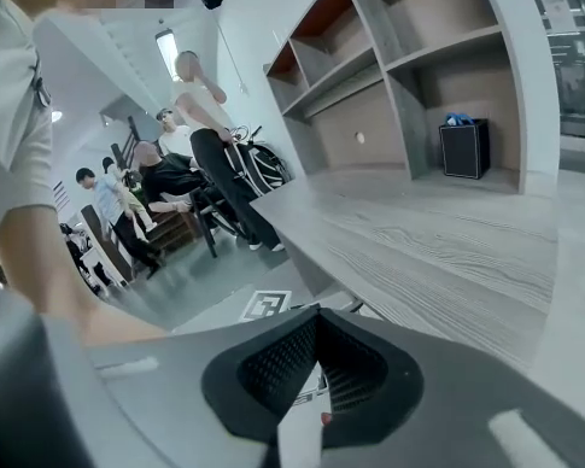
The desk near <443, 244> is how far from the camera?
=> about 18.9 cm
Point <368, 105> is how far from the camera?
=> about 49.3 cm
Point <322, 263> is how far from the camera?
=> about 27.8 cm
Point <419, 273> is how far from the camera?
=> about 17.7 cm
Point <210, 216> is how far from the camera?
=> about 178.1 cm
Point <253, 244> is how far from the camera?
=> about 143.5 cm
